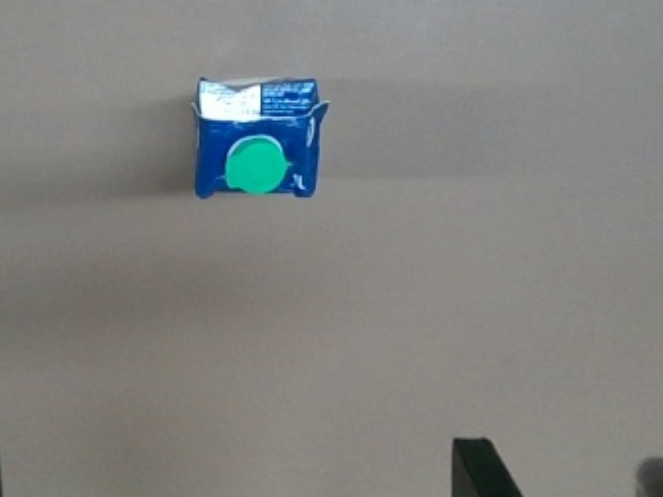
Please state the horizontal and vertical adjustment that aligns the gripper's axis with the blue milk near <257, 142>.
Aligning the claw with the blue milk near <257, 142> in the tool frame takes 0.003 m to the right and 0.047 m up.
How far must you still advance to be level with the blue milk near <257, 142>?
Moving straight along its axis, the tool tip reaches the level of the blue milk near <257, 142> after 0.262 m.
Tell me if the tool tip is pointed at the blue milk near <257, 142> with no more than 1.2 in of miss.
Nope.
